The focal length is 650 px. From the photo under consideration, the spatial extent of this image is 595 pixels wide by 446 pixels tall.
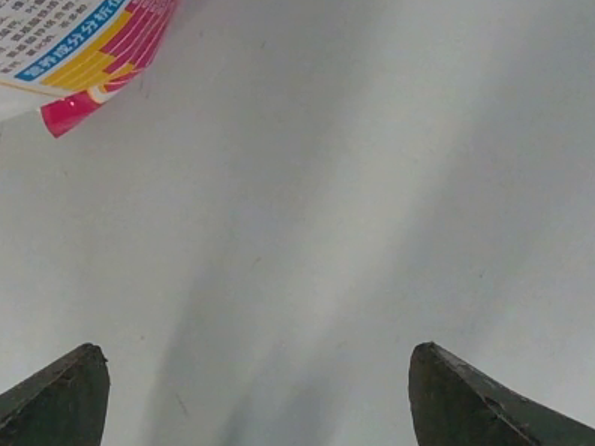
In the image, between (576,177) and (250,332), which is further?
(250,332)

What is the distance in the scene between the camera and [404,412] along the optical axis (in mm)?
332

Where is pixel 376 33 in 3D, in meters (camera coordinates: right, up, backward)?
(0.035, 0.086, -0.307)

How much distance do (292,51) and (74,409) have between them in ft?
0.75

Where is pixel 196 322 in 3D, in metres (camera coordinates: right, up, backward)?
(-0.054, -0.053, -0.339)

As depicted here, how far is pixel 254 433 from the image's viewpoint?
1.131 feet

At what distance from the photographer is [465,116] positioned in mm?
308

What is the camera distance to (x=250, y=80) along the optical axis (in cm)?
31.7

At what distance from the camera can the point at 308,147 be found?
31.9 centimetres

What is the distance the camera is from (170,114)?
0.33 m

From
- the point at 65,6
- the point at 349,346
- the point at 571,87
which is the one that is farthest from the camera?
the point at 349,346

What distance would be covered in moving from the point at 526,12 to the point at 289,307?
174 mm

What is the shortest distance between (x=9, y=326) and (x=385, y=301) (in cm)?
21.0

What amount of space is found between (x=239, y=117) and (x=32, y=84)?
112 millimetres

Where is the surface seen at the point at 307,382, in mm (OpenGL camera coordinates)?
(5, -84, -337)

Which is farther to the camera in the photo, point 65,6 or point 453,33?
point 453,33

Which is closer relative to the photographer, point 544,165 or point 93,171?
point 544,165

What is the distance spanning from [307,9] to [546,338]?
0.19m

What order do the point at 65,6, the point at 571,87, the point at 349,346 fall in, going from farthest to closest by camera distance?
the point at 349,346 > the point at 571,87 > the point at 65,6

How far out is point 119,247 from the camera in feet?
1.11

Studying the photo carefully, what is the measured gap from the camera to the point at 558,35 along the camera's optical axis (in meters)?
0.30

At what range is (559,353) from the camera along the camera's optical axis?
0.32 metres

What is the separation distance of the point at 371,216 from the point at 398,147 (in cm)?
3.5
